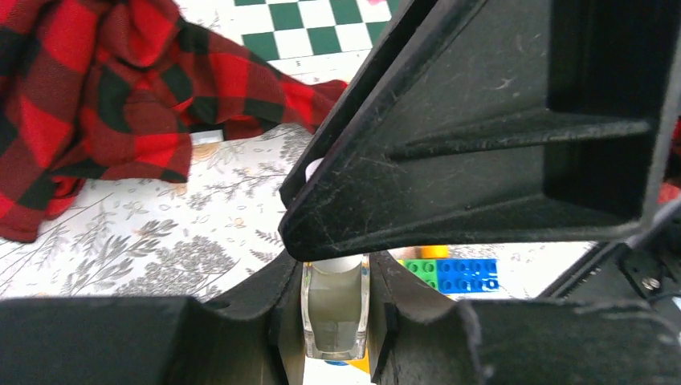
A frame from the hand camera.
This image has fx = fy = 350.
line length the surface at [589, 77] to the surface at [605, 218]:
30mm
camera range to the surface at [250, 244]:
338mm
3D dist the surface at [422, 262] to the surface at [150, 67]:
285mm
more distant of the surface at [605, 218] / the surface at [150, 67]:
The surface at [150, 67]
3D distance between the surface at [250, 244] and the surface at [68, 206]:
159mm
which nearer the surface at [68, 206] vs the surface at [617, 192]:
The surface at [617, 192]
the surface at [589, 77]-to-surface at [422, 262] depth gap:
251mm
